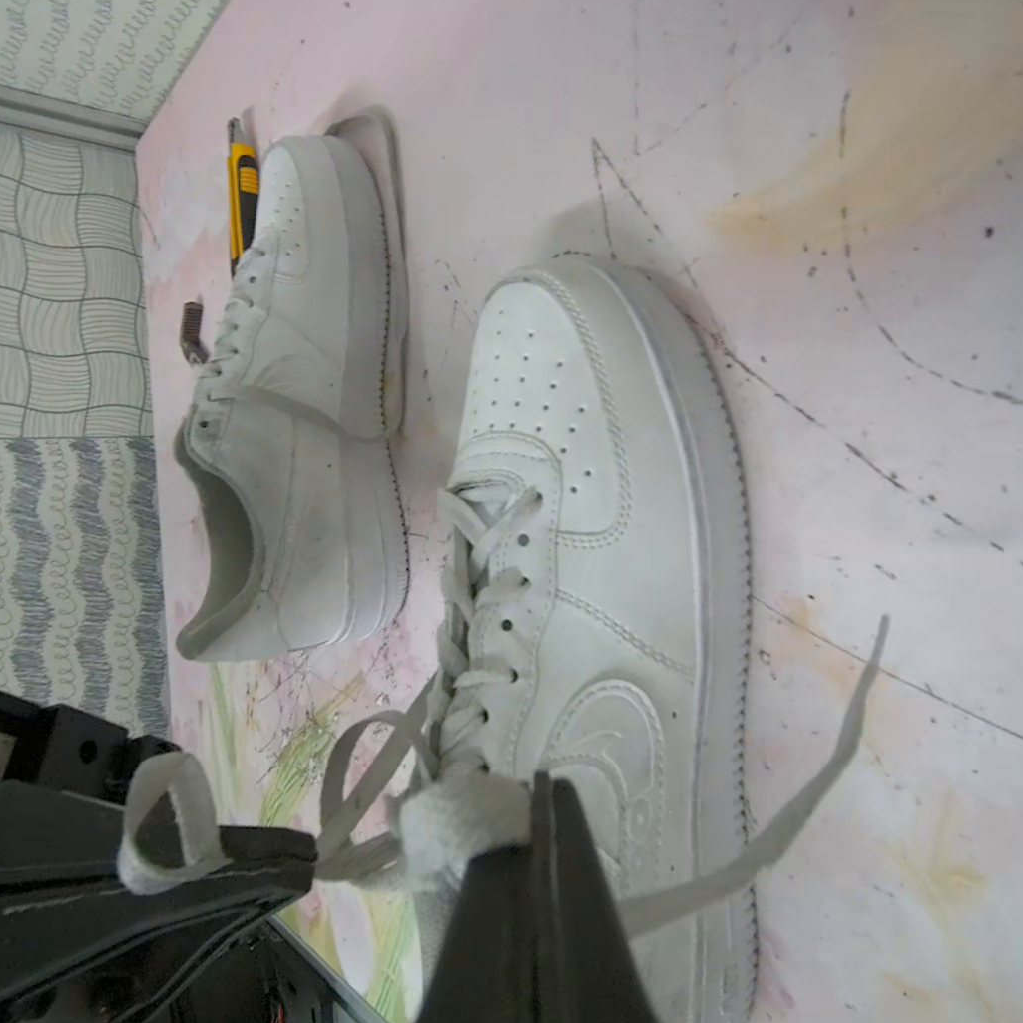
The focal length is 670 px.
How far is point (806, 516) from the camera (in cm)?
21.9
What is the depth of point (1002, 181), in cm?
17.9
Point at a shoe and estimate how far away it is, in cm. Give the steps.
Location: (283, 452)
Edges: (287, 139), (292, 650)
Size in the image = sqrt((292 - 287)**2 + (650 - 139)**2) = 511 px
Real size ~ 26.4 cm
Depth = focal length * real size / size in the image = 670 * 26.4 / 511 = 34.6 cm
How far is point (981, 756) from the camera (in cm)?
18.6
